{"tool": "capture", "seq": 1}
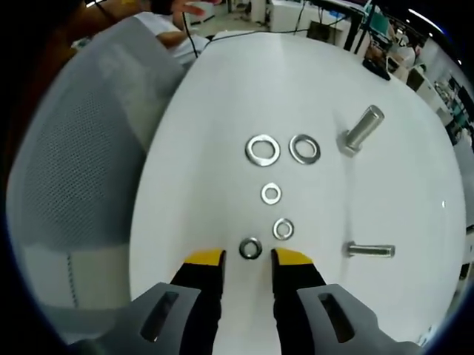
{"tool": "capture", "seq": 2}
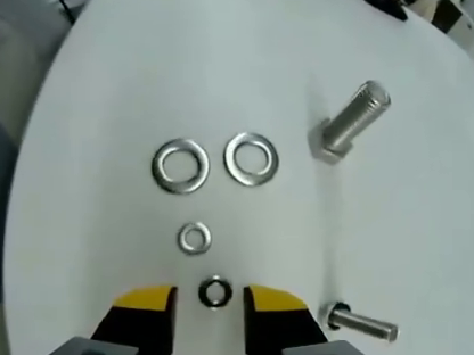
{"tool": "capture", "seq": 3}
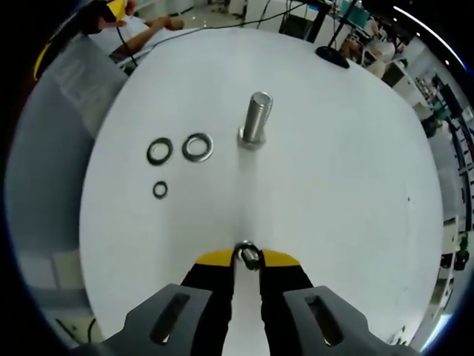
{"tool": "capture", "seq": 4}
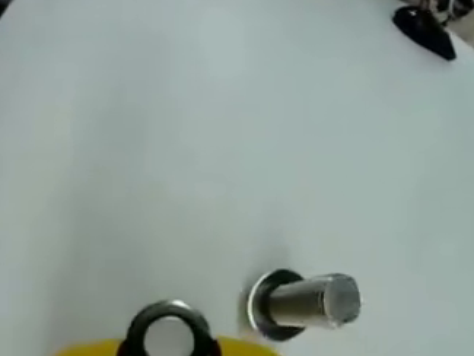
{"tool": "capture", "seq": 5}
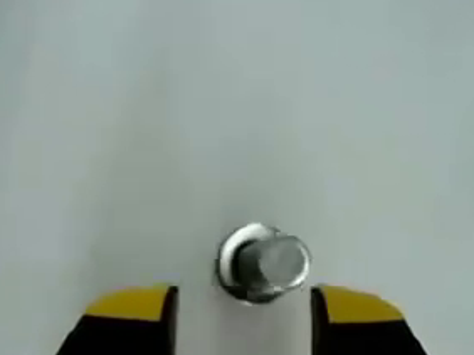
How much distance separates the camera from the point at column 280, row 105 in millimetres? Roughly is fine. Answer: 193 millimeters from the camera.
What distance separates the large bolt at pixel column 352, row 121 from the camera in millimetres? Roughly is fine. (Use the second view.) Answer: Depth: 126 millimeters.
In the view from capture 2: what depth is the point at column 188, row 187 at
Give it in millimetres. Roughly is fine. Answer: 140 millimeters.
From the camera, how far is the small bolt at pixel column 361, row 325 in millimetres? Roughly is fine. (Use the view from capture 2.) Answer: It's about 92 millimeters away.
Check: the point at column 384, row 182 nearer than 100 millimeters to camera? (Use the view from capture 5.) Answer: No.
